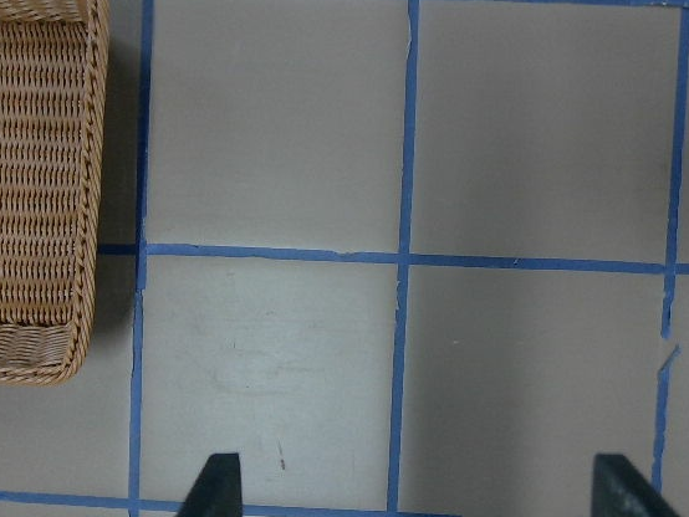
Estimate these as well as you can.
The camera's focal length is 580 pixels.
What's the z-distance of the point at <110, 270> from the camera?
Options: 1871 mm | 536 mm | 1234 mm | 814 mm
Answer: 536 mm
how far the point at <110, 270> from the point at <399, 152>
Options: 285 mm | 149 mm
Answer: 285 mm
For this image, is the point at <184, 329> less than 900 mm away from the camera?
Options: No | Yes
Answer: Yes
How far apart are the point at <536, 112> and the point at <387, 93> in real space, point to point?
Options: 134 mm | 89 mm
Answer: 134 mm
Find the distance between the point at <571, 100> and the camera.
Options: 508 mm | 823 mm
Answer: 508 mm
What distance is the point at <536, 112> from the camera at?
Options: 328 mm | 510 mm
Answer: 510 mm
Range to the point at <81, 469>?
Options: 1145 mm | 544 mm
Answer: 544 mm
